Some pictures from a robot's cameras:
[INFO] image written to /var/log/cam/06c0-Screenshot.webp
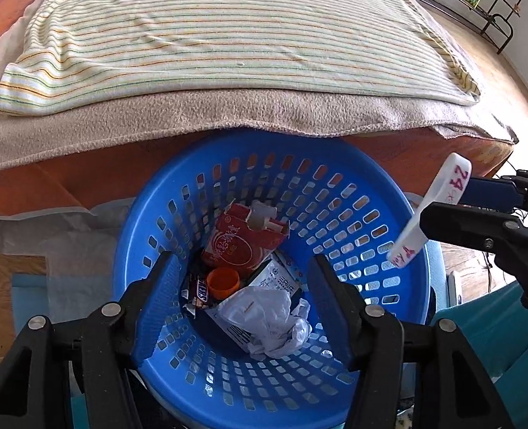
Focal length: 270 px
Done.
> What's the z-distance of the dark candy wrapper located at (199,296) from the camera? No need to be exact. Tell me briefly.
About 34 centimetres.
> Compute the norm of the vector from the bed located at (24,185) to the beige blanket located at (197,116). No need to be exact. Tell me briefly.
Approximately 21 centimetres.
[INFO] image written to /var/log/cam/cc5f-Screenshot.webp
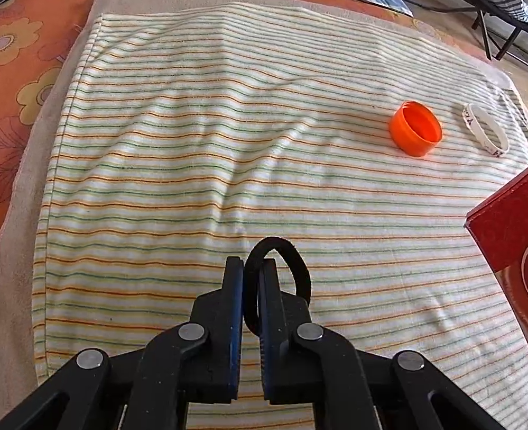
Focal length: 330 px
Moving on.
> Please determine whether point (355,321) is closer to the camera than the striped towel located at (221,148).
Yes
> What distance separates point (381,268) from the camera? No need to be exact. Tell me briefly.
About 20 centimetres.
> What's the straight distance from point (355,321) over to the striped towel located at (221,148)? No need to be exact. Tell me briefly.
Roughly 14 centimetres.
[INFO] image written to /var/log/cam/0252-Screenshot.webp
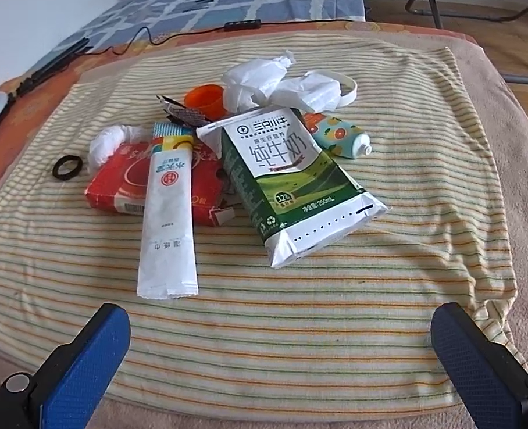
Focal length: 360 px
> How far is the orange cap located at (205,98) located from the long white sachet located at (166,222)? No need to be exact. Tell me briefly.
approx 19 centimetres
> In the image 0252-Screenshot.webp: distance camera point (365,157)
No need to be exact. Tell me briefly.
I'd say 31 centimetres.
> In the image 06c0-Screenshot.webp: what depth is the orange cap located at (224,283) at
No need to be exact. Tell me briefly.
Its depth is about 37 centimetres.
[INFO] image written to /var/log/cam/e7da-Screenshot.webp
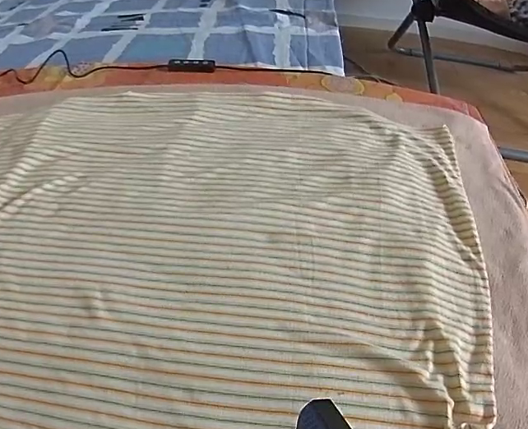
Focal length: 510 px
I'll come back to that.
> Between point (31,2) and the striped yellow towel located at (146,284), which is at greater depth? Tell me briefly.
The farther one is point (31,2).
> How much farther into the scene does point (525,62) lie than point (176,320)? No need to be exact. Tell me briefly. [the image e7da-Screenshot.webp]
About 133 centimetres further away.
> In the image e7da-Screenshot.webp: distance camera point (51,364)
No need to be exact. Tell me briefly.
It's roughly 31 centimetres from the lens.
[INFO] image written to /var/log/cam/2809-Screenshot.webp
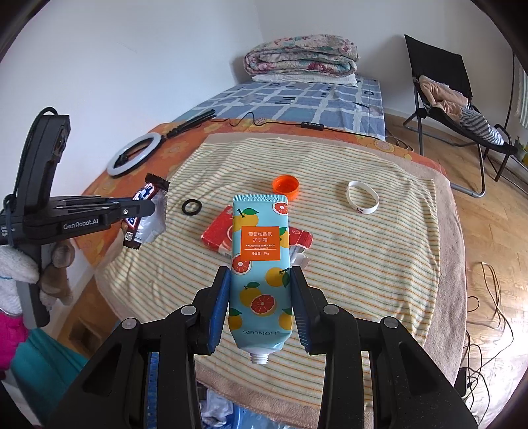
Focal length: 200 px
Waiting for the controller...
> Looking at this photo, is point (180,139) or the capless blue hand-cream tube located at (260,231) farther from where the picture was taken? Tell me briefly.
Point (180,139) is the more distant one.
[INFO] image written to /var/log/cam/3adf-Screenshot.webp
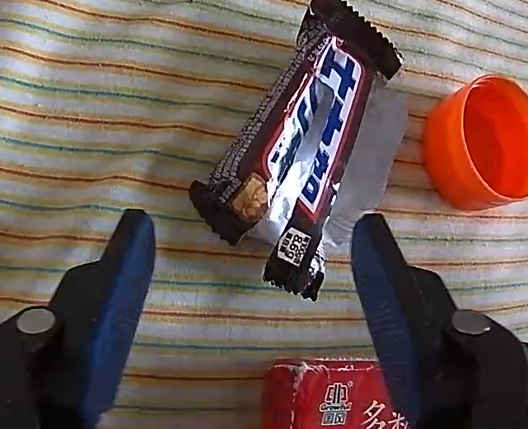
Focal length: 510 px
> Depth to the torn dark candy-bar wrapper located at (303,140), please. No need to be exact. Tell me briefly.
About 13 centimetres.
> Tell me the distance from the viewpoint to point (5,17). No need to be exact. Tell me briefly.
Depth: 13 centimetres.
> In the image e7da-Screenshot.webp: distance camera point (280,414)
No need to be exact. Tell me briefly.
Maybe 30 centimetres.
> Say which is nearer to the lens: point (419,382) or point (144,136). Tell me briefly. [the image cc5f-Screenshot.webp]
Point (419,382) is closer to the camera.
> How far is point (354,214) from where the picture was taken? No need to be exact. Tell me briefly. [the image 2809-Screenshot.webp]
That's 30 centimetres.
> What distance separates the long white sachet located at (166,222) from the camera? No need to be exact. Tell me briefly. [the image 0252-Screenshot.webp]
Looks like 25 centimetres.
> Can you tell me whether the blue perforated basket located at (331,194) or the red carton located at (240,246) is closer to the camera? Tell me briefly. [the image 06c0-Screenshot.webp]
It looks like the blue perforated basket is nearer.
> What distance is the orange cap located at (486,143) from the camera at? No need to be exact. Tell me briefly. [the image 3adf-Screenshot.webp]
It's about 17 centimetres away.
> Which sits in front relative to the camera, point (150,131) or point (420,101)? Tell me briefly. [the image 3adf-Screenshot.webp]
Pretty sure it's point (150,131).
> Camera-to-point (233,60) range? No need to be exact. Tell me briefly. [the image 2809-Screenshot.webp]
The depth is 111 centimetres.
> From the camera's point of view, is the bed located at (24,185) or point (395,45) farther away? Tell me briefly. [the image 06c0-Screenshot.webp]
Point (395,45), by depth.
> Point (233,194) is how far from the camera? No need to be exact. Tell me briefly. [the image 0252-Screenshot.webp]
Roughly 28 centimetres.
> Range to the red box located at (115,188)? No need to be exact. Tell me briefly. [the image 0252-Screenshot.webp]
30 centimetres, roughly.
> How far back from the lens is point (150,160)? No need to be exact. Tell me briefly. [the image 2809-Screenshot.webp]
About 58 centimetres from the camera.
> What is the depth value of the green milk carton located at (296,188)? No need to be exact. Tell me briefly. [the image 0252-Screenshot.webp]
25 centimetres from the camera.
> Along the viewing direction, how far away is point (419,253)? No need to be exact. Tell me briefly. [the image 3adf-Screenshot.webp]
It's 17 centimetres away.
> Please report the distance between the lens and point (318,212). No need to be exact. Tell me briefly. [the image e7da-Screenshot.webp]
44 centimetres.
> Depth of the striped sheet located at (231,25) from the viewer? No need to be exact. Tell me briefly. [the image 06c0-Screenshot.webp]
The camera is 17 centimetres from the striped sheet located at (231,25).
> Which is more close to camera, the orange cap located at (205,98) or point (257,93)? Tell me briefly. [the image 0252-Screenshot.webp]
Point (257,93) is the nearer one.
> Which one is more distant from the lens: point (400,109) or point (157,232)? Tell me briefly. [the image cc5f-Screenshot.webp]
The more distant is point (400,109).
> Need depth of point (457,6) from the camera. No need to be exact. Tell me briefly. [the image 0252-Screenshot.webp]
135 centimetres or so.
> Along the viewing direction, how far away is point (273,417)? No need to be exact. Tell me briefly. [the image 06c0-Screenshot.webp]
15 centimetres or so.
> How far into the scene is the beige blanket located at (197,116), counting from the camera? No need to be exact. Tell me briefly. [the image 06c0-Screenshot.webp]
Approximately 14 centimetres.
